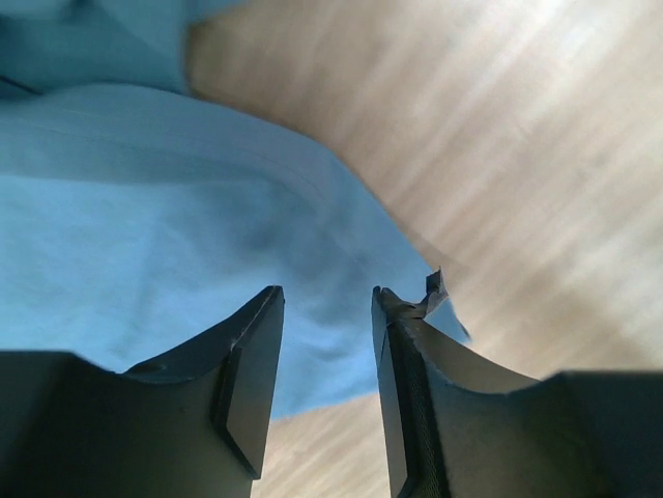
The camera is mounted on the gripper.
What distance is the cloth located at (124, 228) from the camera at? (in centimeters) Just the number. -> 16.2
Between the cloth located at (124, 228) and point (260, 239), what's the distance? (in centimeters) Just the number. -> 5.5
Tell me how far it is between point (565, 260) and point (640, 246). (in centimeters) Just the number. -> 2.8
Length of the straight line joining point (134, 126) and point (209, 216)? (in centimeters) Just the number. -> 4.2
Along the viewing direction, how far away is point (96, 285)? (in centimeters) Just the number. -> 18.0
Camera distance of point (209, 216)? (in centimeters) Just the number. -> 15.7
